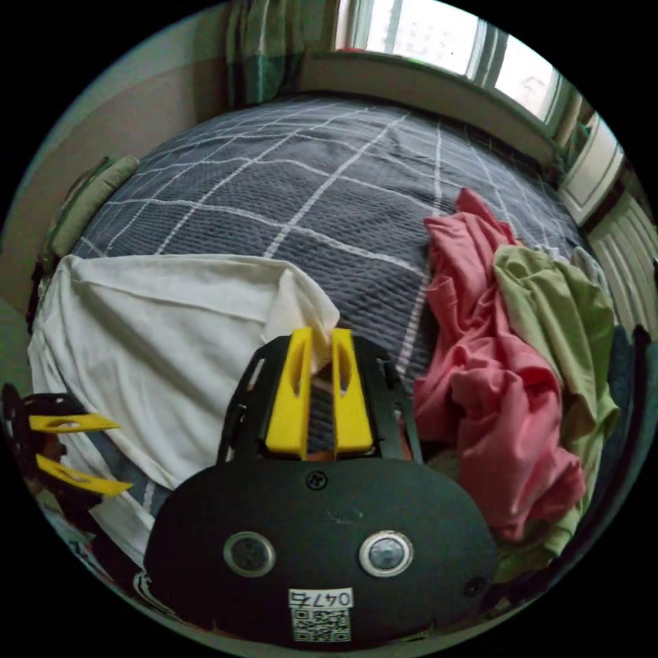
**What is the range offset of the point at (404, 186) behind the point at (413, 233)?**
4.2 cm

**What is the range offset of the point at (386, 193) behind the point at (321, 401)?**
9.9 cm

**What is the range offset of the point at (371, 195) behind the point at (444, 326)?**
8.8 cm

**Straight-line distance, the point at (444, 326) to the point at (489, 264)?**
9.1 cm

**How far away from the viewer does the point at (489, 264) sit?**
15.7 cm

